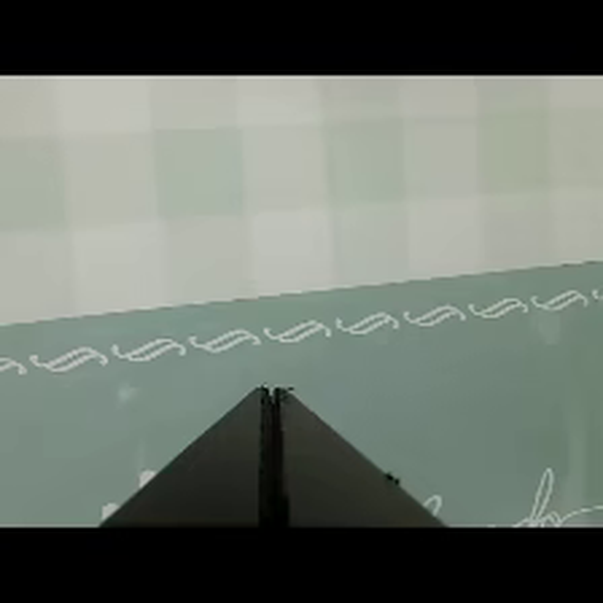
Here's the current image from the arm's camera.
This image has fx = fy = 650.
sensor-to-pixel 410,483 distance (millimetres) = 323
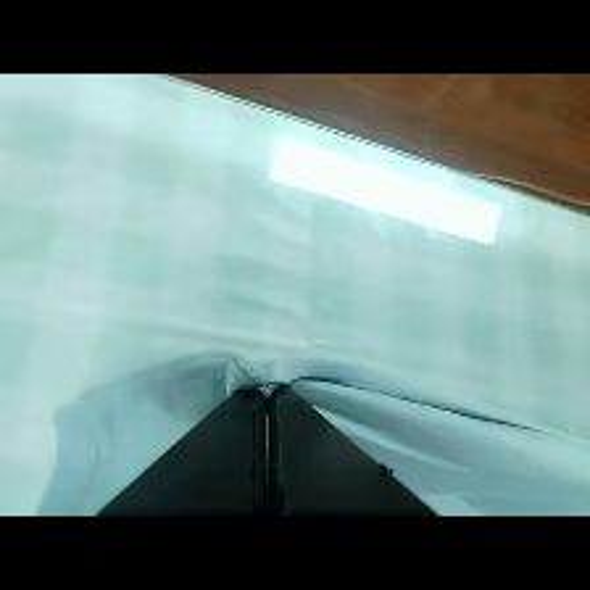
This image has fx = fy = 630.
sensor-to-pixel 388,167 distance (millimetres) = 561
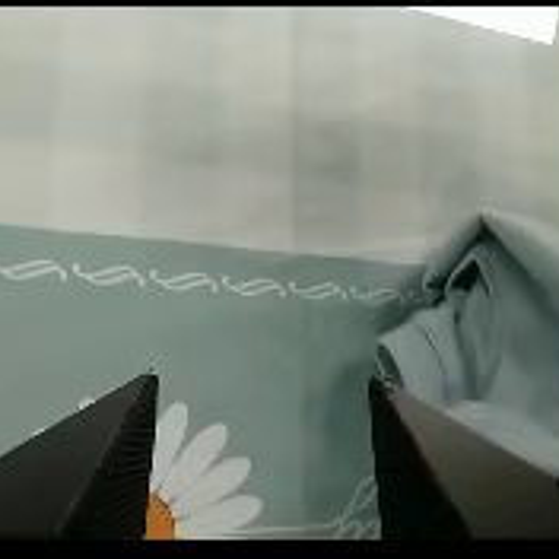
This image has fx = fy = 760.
sensor-to-pixel 443,242 distance (millimetres) = 411
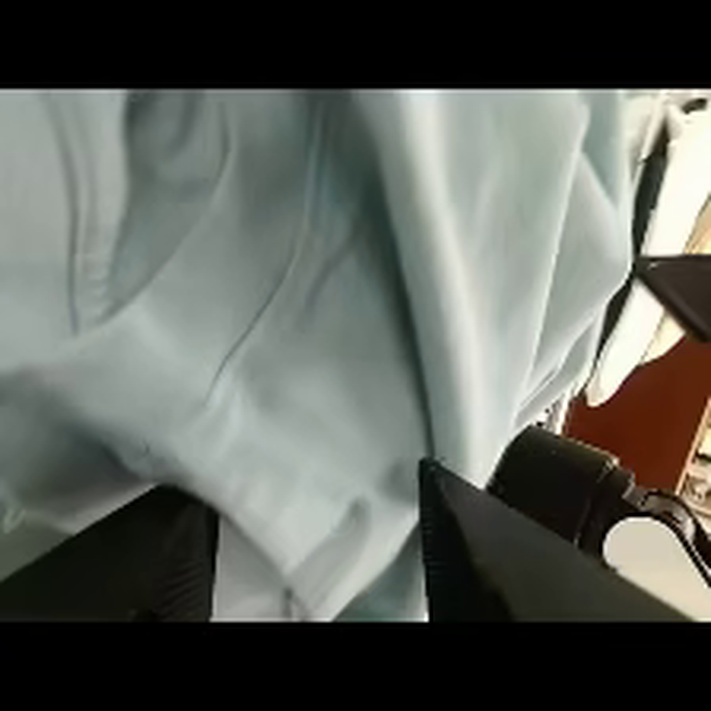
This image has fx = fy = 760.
sensor-to-pixel 671,160 distance (millimetres) = 798
